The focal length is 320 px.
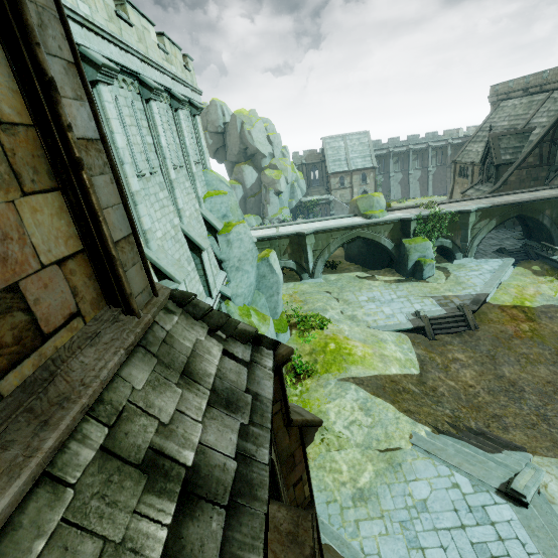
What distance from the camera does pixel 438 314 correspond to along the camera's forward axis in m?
21.9

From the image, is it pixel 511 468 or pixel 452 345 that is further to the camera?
pixel 452 345

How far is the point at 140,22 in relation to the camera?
11.6 metres

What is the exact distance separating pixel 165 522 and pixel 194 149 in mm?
17324

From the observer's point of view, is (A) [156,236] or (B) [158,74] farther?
(B) [158,74]

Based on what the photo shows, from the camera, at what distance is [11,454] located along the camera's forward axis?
1894 millimetres

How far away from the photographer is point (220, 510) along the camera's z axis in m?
2.50

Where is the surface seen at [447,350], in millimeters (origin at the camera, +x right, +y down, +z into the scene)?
(10541, 4417, 19538)

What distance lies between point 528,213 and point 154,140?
30918mm

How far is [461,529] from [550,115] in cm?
4083

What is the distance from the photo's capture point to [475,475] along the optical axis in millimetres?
11590

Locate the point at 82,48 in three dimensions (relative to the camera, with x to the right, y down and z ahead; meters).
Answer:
(-4.57, -5.38, 7.80)

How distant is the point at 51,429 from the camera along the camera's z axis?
6.91 ft

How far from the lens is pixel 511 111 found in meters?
39.5

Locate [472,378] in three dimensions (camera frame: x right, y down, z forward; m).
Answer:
(10.78, 5.49, 17.31)

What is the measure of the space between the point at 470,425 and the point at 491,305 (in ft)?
40.0

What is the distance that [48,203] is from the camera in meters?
2.64

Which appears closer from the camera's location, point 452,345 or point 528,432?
point 528,432

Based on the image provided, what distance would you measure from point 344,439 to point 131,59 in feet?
53.1

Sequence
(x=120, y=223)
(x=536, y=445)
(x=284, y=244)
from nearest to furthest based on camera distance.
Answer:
(x=120, y=223), (x=536, y=445), (x=284, y=244)

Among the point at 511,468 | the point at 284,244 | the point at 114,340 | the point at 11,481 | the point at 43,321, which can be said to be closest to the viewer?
the point at 11,481

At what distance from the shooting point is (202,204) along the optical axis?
16164mm

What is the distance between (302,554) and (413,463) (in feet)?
40.2
